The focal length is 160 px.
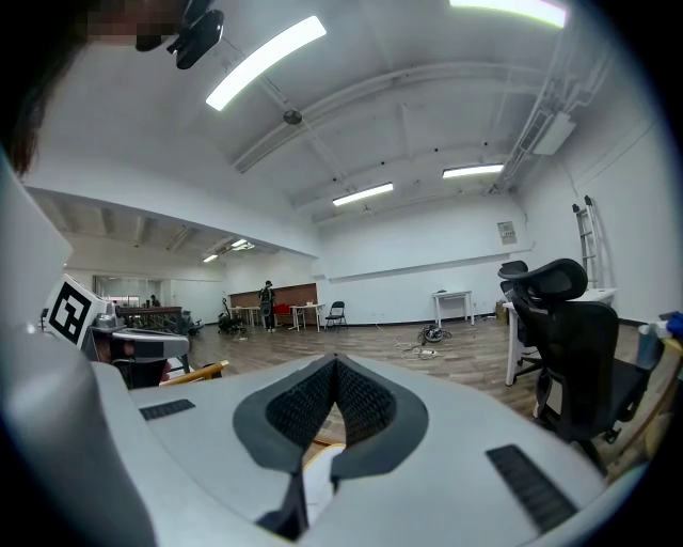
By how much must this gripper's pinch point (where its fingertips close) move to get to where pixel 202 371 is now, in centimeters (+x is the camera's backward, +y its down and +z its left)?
(-29.3, 26.2, 44.8)

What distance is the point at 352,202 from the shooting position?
3.896 m

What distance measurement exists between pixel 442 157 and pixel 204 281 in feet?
28.548

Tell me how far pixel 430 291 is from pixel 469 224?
191.7 centimetres

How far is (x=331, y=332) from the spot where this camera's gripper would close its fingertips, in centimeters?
419.1

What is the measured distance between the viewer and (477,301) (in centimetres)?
316.0

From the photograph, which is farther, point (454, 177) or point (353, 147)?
point (454, 177)

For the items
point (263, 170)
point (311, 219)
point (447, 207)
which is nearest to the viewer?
point (263, 170)

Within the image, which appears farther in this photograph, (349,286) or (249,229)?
(349,286)

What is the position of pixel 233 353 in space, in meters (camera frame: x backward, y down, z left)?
(-2.714, 1.509, 2.088)

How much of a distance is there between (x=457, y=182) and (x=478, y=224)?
115.4 cm

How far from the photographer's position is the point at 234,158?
2190 mm

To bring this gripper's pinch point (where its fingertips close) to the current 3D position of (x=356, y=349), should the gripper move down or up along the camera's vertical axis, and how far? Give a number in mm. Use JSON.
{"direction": "down", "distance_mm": 1218}

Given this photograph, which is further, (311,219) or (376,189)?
(311,219)

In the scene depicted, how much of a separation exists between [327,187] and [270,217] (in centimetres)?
141.7

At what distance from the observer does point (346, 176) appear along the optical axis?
292.7 cm

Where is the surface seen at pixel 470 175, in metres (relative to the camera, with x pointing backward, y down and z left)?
(-2.682, -2.284, -2.967)

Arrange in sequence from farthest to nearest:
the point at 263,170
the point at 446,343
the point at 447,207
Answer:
the point at 447,207, the point at 263,170, the point at 446,343

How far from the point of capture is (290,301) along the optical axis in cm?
534.6

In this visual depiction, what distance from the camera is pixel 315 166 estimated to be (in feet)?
9.072

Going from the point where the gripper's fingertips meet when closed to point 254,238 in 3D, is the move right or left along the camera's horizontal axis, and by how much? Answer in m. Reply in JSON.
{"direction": "left", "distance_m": 1.496}

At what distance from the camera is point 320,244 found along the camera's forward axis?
482.0 centimetres

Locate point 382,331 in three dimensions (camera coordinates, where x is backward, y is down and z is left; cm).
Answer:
(-359.9, 127.5, -103.5)

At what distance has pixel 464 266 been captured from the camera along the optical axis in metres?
3.329

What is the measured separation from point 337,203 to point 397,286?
8.185 feet

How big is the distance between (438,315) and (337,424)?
3.074 m

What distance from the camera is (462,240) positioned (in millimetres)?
3300
